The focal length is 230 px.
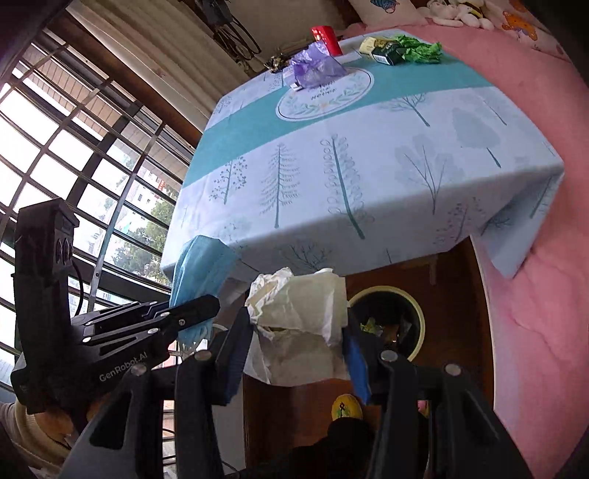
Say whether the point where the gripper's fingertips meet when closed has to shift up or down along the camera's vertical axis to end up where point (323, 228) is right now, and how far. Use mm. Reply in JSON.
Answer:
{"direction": "up", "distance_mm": 64}

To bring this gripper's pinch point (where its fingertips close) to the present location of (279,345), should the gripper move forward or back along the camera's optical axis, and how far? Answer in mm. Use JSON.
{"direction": "back", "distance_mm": 30}

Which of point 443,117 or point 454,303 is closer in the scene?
point 443,117

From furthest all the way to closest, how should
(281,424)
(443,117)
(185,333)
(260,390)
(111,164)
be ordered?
1. (260,390)
2. (281,424)
3. (111,164)
4. (443,117)
5. (185,333)

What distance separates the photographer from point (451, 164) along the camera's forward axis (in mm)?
182

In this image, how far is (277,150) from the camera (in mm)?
323

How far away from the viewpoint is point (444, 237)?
0.255 metres

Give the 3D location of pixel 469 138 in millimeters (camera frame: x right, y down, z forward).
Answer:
(201, -134, 177)

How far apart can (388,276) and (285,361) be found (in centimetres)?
78.7

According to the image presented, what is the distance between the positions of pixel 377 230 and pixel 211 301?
7.39 inches

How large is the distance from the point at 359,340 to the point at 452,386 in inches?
1.81

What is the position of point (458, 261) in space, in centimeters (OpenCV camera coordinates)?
(60.6, 3.1, 68.3)

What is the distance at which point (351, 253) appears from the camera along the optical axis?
29.4 cm

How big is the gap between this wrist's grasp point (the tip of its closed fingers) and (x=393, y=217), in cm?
15.5

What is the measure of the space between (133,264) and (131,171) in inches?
13.54

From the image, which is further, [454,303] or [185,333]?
[454,303]

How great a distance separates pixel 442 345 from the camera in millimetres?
610

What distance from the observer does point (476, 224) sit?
8.79 inches

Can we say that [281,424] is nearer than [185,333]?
No

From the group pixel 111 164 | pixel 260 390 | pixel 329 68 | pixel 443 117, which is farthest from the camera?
pixel 260 390

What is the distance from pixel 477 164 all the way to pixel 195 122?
993mm

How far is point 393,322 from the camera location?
67.5cm

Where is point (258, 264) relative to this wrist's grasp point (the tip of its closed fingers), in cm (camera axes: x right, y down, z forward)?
(-5.5, -2.1, 19.2)

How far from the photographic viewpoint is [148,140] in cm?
70.9

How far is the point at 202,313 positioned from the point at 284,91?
0.485 metres

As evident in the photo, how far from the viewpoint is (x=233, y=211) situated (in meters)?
0.314

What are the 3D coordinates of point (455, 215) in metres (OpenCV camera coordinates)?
(0.183, -0.043, 0.208)
